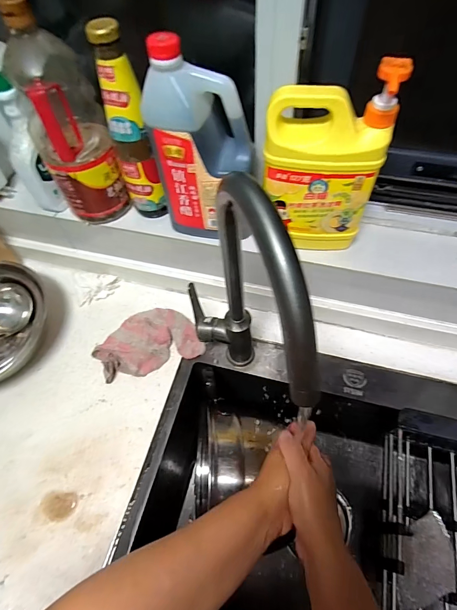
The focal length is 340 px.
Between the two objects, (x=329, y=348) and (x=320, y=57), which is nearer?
(x=320, y=57)

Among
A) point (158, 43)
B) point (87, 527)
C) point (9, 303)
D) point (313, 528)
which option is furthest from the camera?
point (9, 303)

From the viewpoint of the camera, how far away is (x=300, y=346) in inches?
8.91

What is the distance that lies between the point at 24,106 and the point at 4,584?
628mm

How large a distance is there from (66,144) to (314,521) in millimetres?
536

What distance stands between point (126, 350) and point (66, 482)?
208 mm

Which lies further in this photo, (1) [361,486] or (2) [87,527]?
(1) [361,486]

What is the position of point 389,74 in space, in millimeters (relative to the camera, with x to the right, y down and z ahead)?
(161, -231, 344)

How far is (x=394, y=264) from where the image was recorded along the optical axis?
0.521 meters

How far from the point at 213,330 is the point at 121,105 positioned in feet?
1.077

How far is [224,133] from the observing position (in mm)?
470

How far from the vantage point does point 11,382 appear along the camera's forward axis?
1.900ft

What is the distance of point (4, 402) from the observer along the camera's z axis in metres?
0.562

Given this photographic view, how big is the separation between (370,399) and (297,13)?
1.705 feet

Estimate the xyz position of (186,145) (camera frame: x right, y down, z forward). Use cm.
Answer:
(-5.2, -19.8, 42.6)

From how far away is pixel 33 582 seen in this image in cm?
44.5

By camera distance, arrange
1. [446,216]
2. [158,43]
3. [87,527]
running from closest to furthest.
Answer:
[158,43] → [87,527] → [446,216]

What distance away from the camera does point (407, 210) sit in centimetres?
55.8

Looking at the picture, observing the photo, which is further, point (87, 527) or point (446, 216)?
point (446, 216)

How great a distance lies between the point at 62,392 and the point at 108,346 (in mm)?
105

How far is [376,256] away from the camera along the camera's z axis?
1.736 feet

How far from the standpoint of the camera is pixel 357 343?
1.965ft

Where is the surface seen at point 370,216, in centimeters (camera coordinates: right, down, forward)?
(23.0, -14.3, 55.6)
